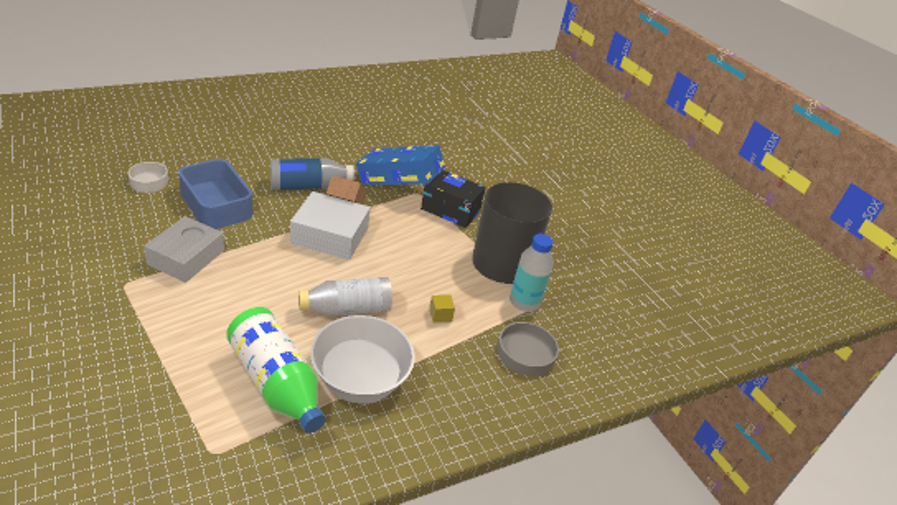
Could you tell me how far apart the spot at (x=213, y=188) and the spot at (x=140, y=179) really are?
13.4 cm
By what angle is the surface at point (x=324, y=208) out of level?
0°
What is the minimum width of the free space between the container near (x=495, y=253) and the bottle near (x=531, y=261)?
1.5 cm
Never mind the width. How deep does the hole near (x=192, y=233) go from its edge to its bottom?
0.5 cm
